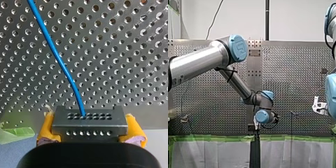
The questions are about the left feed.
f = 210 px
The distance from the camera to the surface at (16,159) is 54.1 cm.
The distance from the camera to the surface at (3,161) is 54.8 cm.
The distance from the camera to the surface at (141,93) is 35.0 cm.
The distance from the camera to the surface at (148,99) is 35.6 cm.
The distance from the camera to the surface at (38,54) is 32.8 cm.
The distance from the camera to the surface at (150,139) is 42.6 cm.
